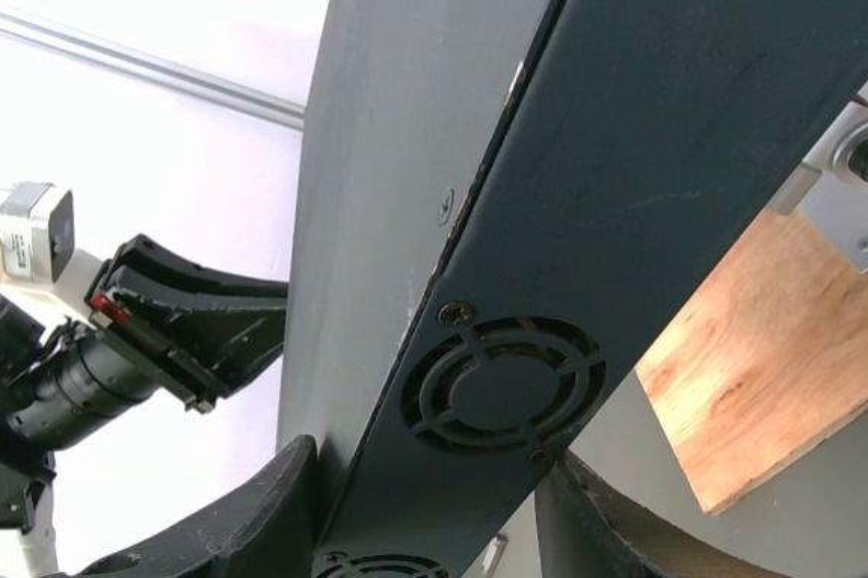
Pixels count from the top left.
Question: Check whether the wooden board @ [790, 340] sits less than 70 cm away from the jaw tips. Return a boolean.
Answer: True

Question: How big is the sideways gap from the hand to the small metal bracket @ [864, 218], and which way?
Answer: 24.3 cm right

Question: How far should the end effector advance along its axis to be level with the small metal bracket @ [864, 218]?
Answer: Around 20.1 cm

